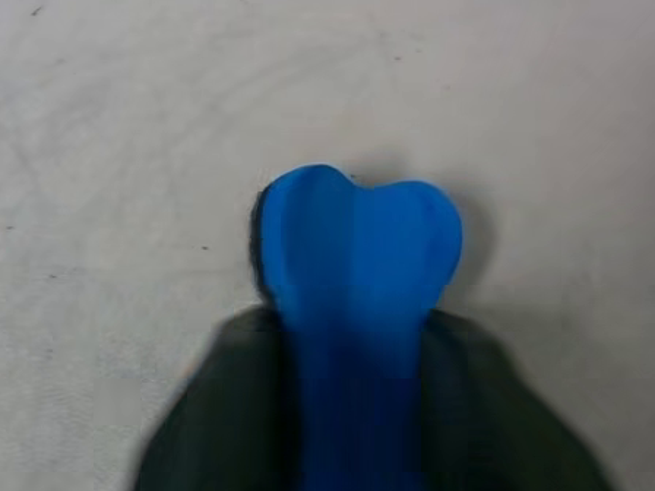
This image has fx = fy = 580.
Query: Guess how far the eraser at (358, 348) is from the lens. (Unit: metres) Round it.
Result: 0.09m
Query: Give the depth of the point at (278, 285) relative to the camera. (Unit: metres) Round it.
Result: 0.09m
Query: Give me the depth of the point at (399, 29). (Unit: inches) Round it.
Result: 5in
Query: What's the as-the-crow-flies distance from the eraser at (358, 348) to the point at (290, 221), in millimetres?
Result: 23mm
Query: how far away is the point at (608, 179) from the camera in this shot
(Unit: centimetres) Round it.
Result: 12cm
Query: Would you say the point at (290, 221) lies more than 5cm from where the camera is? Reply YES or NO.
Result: YES
